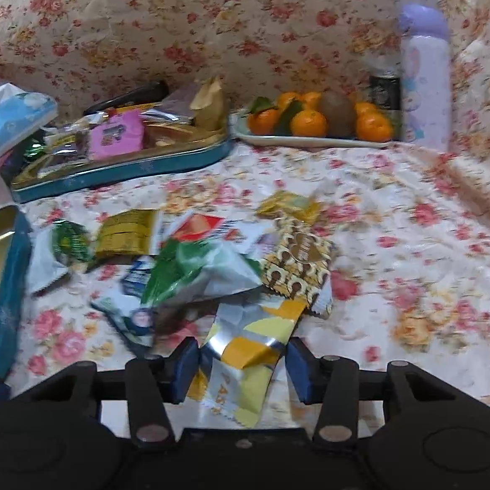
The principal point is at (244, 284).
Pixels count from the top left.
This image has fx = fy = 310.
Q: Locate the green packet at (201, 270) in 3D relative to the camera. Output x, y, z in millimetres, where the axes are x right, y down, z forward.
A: (-23, 1, 161)
